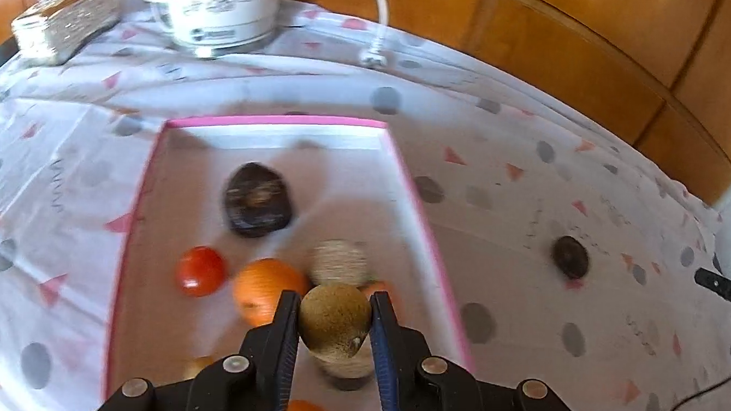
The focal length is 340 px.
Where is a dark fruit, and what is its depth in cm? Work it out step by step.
Pixel: (257, 204)
Opposite edges: (248, 163), (264, 235)
Span in pixels = √((264 - 248)² + (235 - 163)²) = 74 px
Real span ≈ 4.9 cm
Depth = focal length · real span / span in pixels = 340 · 4.9 / 74 = 22.5 cm
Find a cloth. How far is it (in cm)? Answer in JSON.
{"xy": [512, 170], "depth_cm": 33.3}
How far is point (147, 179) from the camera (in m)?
0.208
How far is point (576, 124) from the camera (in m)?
0.438
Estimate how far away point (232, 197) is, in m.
0.208
